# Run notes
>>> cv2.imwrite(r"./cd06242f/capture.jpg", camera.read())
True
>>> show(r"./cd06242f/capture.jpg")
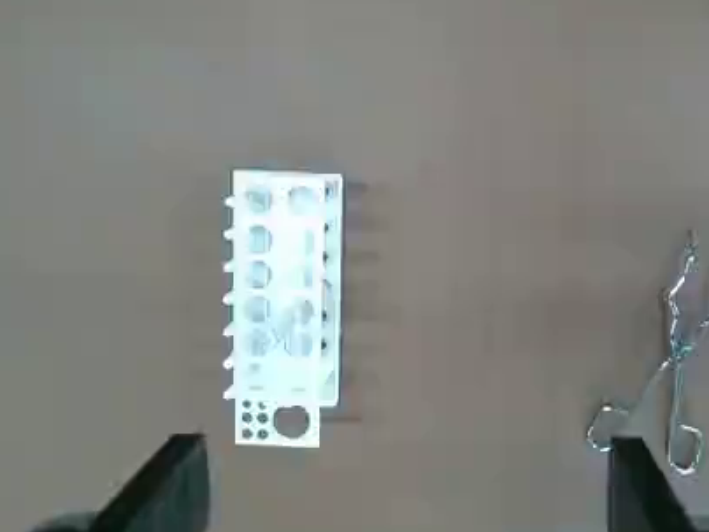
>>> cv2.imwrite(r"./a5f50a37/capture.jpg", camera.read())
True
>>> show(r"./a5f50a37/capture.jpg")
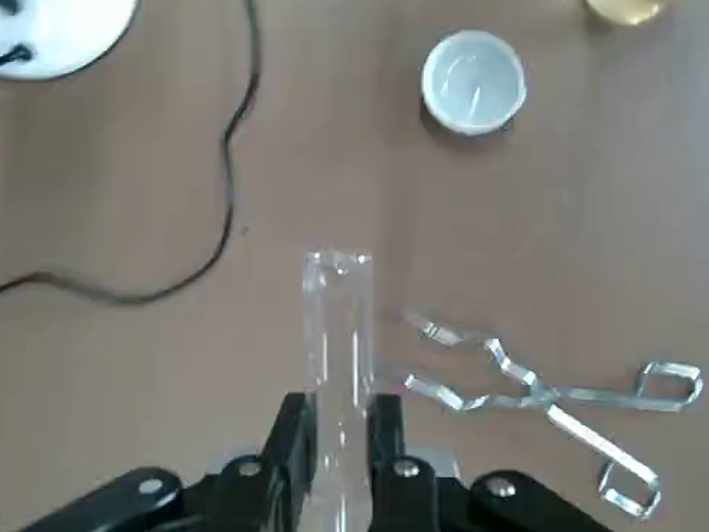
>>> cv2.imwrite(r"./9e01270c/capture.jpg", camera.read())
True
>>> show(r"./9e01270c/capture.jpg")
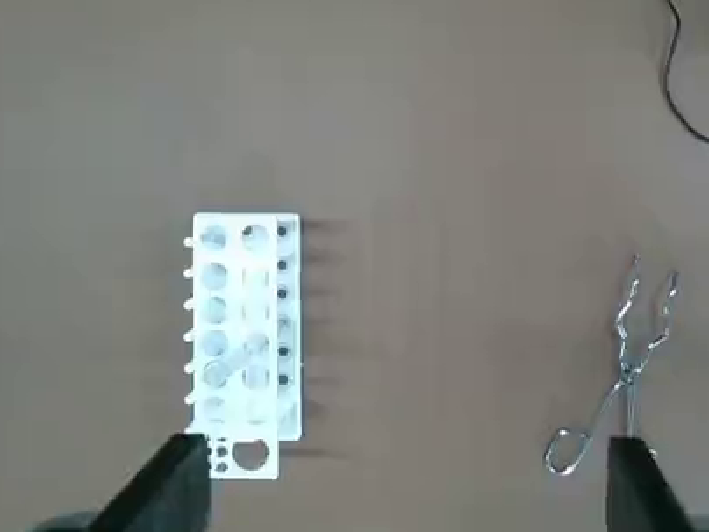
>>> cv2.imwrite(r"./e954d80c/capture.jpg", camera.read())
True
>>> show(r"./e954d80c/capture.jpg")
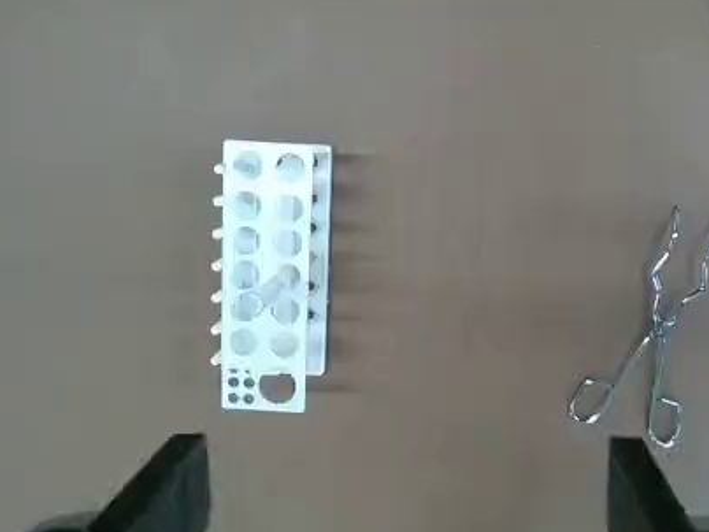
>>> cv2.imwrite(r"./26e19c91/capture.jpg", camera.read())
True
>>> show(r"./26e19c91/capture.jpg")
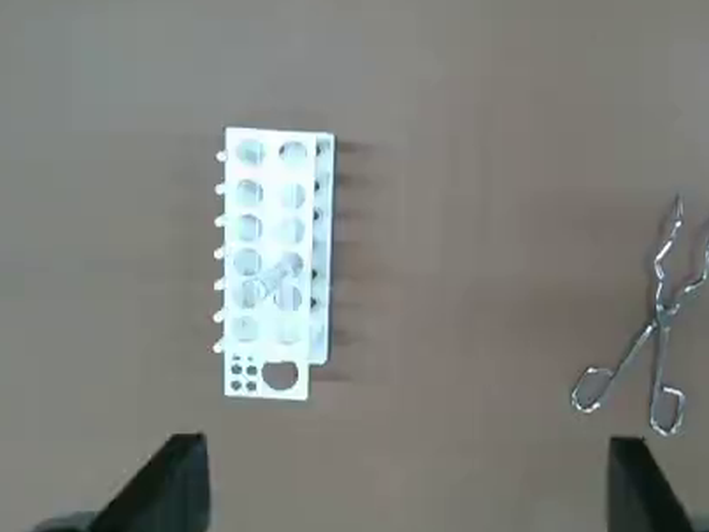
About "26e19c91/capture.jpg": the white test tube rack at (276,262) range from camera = 54.9 cm
